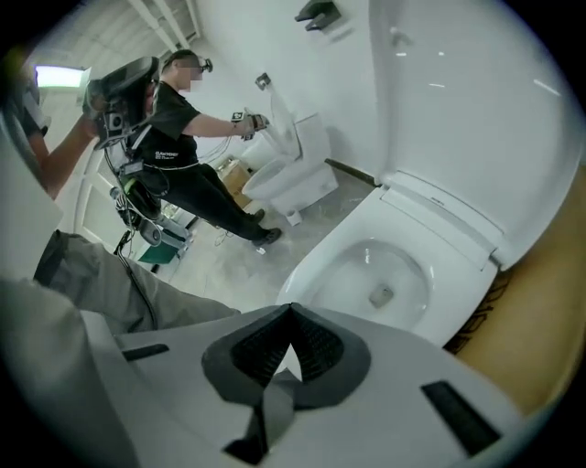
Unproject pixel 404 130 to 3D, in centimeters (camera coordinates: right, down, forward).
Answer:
(25.3, -24.0, 21.5)

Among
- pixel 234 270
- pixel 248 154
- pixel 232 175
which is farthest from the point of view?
pixel 248 154

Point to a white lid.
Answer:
[476, 109]

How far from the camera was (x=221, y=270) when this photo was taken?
124.4cm

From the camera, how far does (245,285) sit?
0.999m

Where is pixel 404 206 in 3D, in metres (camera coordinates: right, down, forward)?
(0.278, -0.074, 0.286)

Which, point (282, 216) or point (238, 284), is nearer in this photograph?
point (238, 284)

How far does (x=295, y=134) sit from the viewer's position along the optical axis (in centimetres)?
72.4

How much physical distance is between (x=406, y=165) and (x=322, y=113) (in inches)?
35.27

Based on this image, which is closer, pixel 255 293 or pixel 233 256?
pixel 255 293

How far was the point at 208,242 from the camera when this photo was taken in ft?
5.539

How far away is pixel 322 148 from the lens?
0.808m

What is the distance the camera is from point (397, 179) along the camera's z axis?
0.298 metres

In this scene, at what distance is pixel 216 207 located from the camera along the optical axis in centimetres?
75.7

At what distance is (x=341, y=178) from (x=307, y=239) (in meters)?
0.659

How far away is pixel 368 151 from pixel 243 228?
98.5cm

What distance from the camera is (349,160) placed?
0.979 m

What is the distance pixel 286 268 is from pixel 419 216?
0.796 meters
